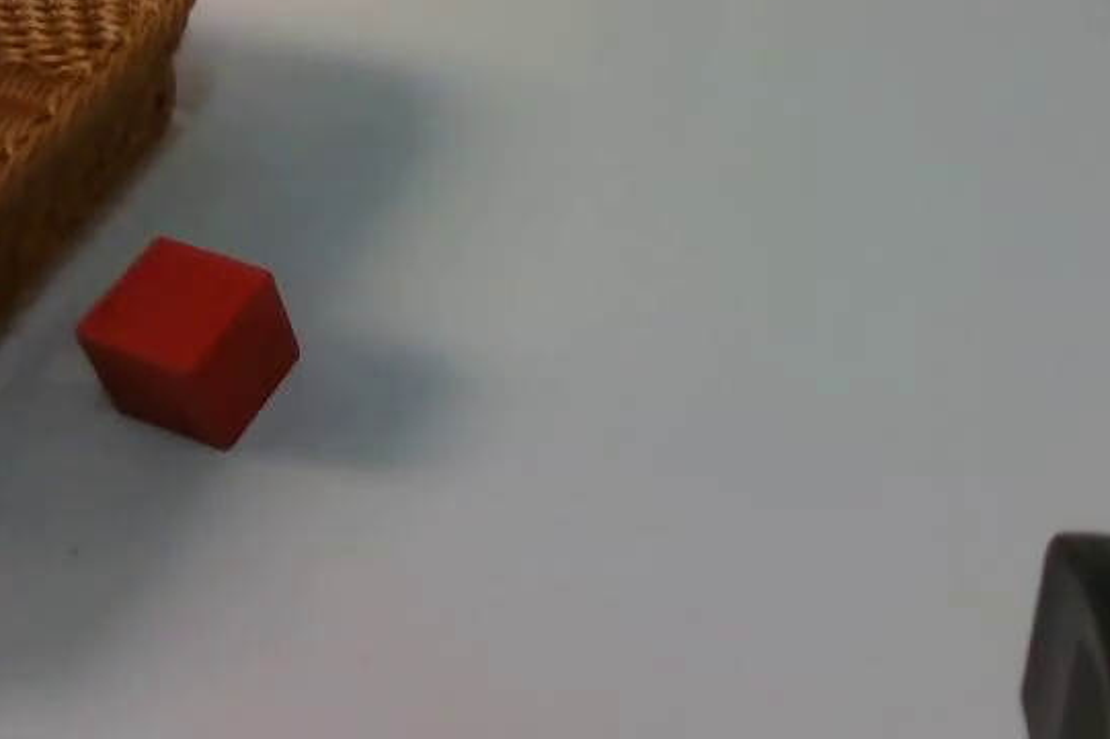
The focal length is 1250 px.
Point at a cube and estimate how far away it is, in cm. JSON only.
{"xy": [191, 341], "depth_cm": 42.8}
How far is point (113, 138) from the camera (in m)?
0.54
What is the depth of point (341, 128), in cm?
58.0
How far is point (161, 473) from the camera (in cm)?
45.6
